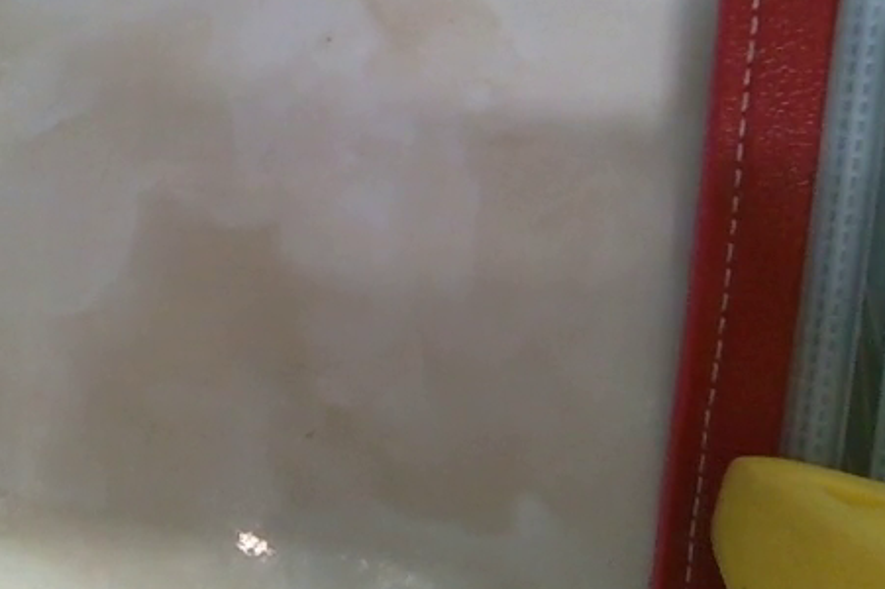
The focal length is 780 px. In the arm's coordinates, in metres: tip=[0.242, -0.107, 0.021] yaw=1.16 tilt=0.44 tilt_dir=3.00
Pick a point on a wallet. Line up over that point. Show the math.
Wallet: at (827, 305)
Going straight down, the gripper lands at: (345, 456)
Error right in the image ~ 0.057 m
Error up in the image ~ 0.024 m
Image right, in the arm's axes = (cos(yaw), sin(yaw)) = (cos(1.16), sin(1.16)) = (0.399, 0.917)
Image up, in the arm's axes = (-sin(yaw), cos(yaw)) = (-0.917, 0.399)
Move = error right * image right + error up * image up = 0.057 * (0.399, 0.917) + 0.024 * (-0.917, 0.399) = (0.001, 0.062) m
Goal = tip + move = (0.242, -0.107) + (0.001, 0.062) = (0.243, -0.045) m
Distance to move = sqrt(0.001**2 + 0.062**2) = 0.062 m
Lined up before moving (within 0.02 m)? 0.062 >= 0.02, so no
